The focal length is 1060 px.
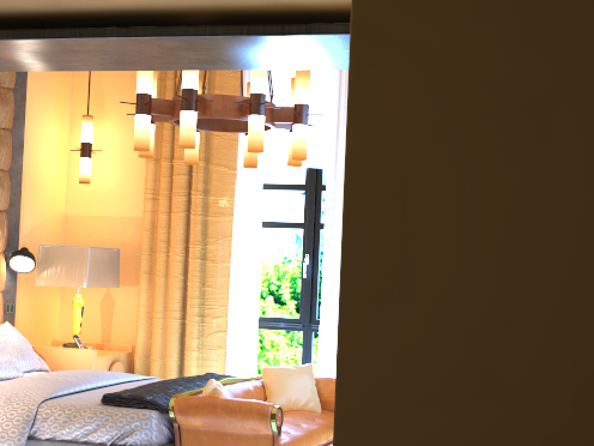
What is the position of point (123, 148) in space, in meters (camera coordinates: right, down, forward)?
(-1.37, -0.59, 8.57)

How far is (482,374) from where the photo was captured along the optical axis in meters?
2.83

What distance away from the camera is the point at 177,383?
21.1 ft

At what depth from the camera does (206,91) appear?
26.8ft

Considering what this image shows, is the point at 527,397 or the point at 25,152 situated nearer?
the point at 527,397

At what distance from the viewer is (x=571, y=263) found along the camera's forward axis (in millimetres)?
2769

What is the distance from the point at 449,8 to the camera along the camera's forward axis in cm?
291

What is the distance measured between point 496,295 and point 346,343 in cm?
44

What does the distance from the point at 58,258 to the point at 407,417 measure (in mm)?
5432

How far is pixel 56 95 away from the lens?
8.56 metres

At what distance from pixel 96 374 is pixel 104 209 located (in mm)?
2100

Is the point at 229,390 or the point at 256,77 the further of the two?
the point at 229,390

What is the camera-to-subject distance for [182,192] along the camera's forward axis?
26.7 ft

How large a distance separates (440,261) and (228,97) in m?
3.28

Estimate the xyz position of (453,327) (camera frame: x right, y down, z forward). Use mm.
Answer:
(425, 285, 2859)

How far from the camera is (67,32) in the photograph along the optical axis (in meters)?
3.91

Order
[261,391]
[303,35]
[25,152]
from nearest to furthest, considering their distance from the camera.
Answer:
[303,35]
[261,391]
[25,152]

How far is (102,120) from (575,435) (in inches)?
255

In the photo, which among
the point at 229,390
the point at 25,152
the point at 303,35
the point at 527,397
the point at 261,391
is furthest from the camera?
the point at 25,152

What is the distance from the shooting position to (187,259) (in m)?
8.20

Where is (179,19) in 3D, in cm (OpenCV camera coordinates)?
(-42, -73, 390)

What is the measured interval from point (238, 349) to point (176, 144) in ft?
5.34

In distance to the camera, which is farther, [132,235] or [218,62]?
[132,235]
